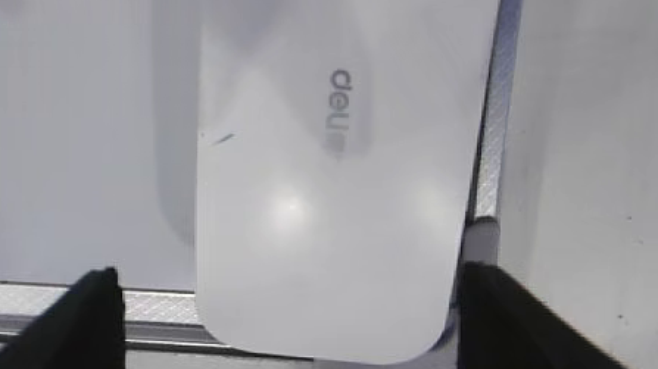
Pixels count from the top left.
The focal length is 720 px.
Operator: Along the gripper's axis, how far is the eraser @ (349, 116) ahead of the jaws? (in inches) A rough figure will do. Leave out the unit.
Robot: 2
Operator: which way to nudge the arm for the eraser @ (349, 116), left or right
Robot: right
